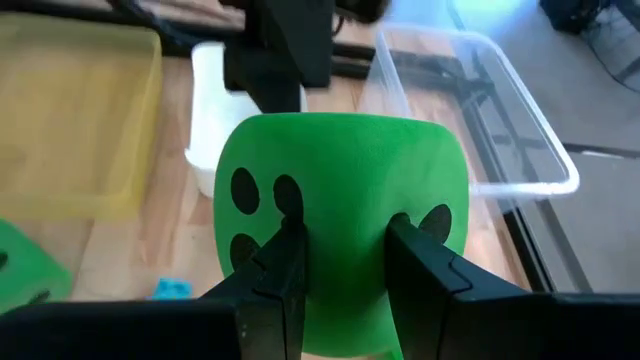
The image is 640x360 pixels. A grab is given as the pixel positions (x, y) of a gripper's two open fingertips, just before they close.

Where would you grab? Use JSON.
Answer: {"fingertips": [[160, 264], [192, 317]]}

